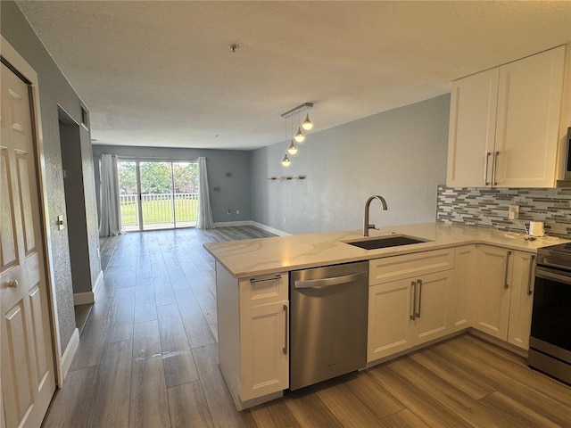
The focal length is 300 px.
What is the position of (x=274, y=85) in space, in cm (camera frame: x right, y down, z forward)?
(-11, -126, 294)

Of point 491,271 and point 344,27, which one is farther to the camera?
point 491,271

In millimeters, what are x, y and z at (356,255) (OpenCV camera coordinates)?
(467, 273, 1981)

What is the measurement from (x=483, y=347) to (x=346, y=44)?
2.58 metres

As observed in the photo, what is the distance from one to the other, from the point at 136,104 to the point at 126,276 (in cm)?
242

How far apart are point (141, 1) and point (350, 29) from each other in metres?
1.20

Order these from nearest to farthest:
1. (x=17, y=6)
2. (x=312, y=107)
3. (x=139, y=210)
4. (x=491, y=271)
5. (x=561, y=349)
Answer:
(x=17, y=6) → (x=561, y=349) → (x=491, y=271) → (x=312, y=107) → (x=139, y=210)

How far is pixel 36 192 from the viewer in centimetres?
183

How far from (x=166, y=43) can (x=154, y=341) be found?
2.36m

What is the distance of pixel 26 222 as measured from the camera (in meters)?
1.66

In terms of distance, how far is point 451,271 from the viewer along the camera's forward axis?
2.42 meters

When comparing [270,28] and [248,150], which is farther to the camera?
[248,150]

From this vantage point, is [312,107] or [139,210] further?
[139,210]

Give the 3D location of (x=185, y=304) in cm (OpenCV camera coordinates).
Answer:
(-112, 101, 336)

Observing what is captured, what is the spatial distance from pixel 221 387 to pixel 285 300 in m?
0.80

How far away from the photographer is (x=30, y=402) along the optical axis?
158 centimetres

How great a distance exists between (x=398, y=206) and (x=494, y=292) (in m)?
1.77

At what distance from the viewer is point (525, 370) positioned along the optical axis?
7.02 ft

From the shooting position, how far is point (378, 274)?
2.08 metres

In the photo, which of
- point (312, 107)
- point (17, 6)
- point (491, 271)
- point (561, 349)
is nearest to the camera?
point (17, 6)

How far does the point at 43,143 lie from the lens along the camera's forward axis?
78.6 inches

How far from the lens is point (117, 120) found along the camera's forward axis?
15.3 feet

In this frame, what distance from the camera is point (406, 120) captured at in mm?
3805
